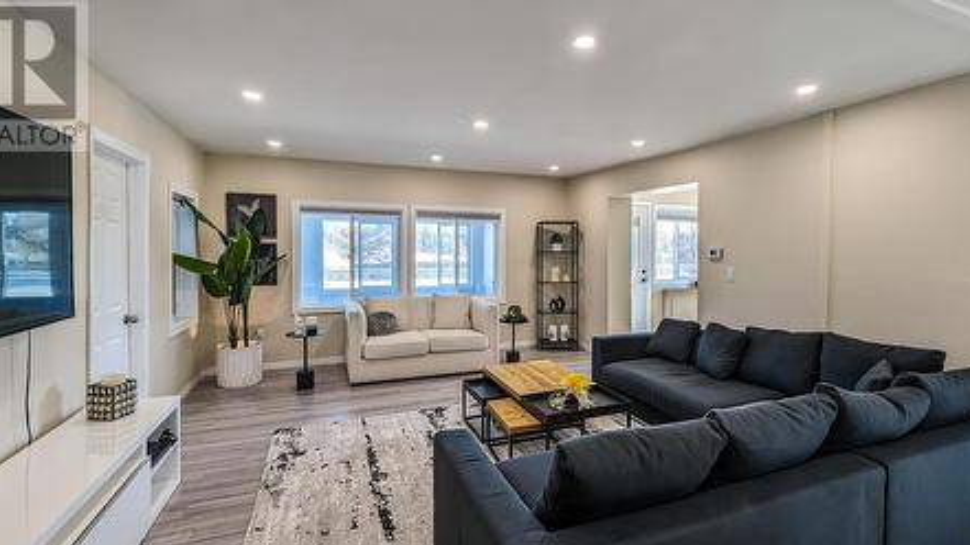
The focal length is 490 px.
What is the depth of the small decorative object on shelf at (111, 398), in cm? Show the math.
Endpoints: (85, 399), (137, 399)
Actual size ~ 26.0 cm
Apparent size = 137 - 85 = 52 px
Depth = focal length * actual size / apparent size = 490 * 26.0 / 52 = 245.0 cm
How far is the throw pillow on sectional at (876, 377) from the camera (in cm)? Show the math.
Endpoints: (854, 390), (891, 363)
Actual size ~ 24.6 cm
Apparent size = sqrt((891 - 854)**2 + (390 - 363)**2) = 46 px
Depth = focal length * actual size / apparent size = 490 * 24.6 / 46 = 262.0 cm
